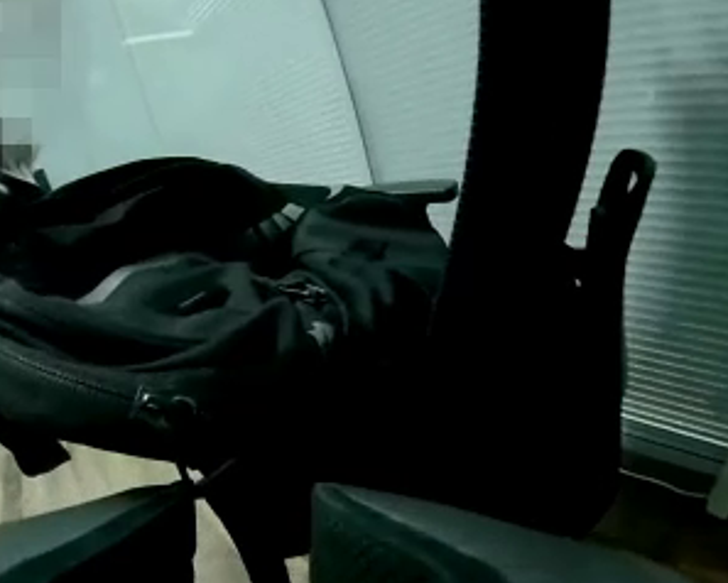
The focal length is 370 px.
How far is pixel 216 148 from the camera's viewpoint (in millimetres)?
1330

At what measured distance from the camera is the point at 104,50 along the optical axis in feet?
4.977

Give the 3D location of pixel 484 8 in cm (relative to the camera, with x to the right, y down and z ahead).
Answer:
(4.6, -9.4, 11.3)

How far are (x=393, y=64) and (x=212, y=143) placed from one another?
866 millimetres

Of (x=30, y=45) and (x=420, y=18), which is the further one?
(x=30, y=45)

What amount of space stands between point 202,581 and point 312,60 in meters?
1.327

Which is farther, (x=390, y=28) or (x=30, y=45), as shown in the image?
(x=30, y=45)

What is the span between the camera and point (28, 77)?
1.778 m

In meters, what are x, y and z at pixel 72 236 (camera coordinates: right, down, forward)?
(-0.204, -0.042, 0.207)

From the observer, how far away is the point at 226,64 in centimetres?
108.8

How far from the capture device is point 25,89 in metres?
1.791

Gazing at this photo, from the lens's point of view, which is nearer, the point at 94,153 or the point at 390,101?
the point at 390,101

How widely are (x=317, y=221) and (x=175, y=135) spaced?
1.525m

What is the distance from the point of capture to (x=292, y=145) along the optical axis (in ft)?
3.603

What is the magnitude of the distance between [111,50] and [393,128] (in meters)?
1.748

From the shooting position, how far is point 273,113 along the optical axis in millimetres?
1083

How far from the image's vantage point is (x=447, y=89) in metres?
0.763

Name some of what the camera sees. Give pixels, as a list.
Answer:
- strap (248, 549)
